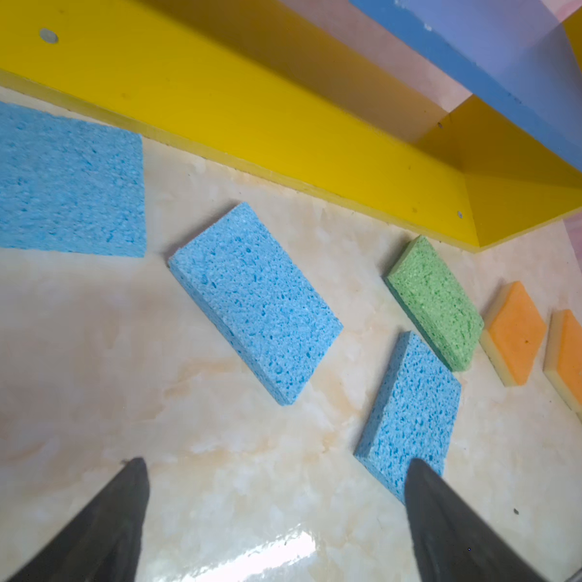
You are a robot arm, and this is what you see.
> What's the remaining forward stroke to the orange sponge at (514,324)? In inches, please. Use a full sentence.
The forward distance from the fingertips along the gripper's axis to the orange sponge at (514,324) is 10.1 in.
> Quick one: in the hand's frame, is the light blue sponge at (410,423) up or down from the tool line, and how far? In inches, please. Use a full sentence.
The up/down move of the end effector in its own frame that lines it up with the light blue sponge at (410,423) is 4.7 in down.
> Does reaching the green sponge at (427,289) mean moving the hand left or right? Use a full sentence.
With the gripper as reference, the green sponge at (427,289) sits to the right.
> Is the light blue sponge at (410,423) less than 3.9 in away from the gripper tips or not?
nope
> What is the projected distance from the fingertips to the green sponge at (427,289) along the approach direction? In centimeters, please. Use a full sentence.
The gripper's remaining advance to be level with the green sponge at (427,289) is 21.6 cm.
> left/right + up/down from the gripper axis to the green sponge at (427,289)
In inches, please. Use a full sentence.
Aligning the claw with the green sponge at (427,289) in the gripper frame takes 5.9 in right and 2.0 in down.
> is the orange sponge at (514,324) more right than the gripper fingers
yep
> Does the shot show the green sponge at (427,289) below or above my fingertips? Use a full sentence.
In the shot, the green sponge at (427,289) is above the fingertips.
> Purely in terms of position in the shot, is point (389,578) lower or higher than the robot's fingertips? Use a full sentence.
Point (389,578) is lower in the shot.
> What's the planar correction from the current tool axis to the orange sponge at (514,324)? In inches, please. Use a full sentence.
The sideways and vertical offset from the gripper's axis to the orange sponge at (514,324) is 11.2 in right and 4.5 in down.
